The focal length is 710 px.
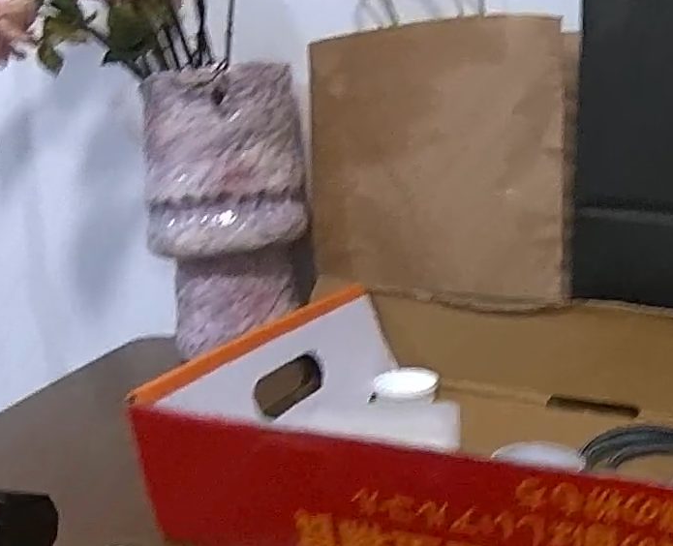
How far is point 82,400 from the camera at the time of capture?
55.3cm

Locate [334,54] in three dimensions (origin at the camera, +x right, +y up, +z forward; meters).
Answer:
(-0.007, 0.181, 0.575)

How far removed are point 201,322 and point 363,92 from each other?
22.2cm

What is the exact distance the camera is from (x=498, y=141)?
0.51 m

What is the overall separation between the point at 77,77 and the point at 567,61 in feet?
1.67

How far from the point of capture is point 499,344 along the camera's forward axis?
1.510 ft

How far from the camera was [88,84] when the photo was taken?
734mm

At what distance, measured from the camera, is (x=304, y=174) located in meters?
0.60

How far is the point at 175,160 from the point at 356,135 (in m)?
0.14

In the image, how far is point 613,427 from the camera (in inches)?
15.84

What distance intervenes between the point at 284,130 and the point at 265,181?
0.05 meters

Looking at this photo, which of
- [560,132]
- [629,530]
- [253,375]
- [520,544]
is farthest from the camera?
[560,132]

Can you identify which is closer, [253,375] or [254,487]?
[254,487]

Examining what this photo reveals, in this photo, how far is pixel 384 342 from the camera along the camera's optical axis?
50.0cm

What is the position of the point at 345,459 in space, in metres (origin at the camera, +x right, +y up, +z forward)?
(0.003, -0.067, 0.255)

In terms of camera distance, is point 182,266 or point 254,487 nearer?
point 254,487

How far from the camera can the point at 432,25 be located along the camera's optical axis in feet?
1.72

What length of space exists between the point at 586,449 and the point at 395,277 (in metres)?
0.23

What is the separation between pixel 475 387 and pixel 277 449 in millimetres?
234

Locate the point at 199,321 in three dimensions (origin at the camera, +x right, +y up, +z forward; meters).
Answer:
(-0.111, -0.036, 0.583)

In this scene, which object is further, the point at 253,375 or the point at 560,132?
the point at 560,132

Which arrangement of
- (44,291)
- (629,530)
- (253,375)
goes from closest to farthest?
(629,530)
(253,375)
(44,291)

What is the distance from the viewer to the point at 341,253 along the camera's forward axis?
0.59 meters
